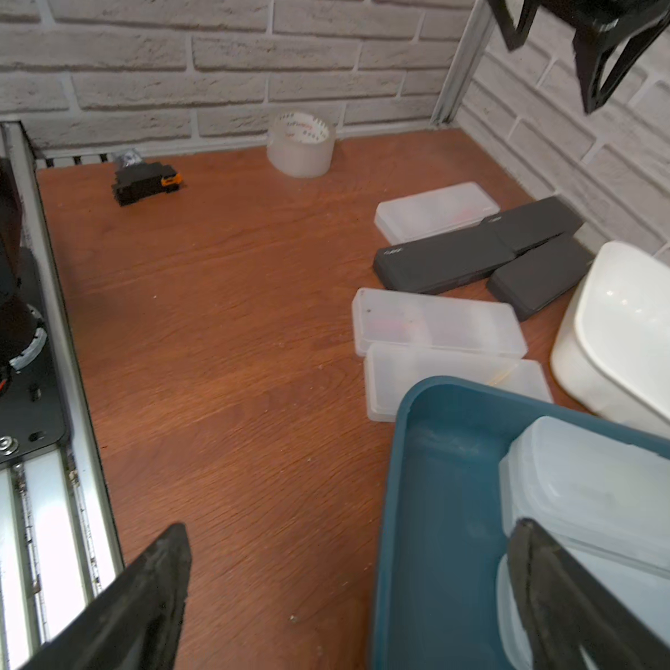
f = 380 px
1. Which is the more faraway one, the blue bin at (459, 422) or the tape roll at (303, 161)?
tape roll
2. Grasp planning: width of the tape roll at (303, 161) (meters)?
0.089
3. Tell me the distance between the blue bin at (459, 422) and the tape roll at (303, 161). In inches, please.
15.3
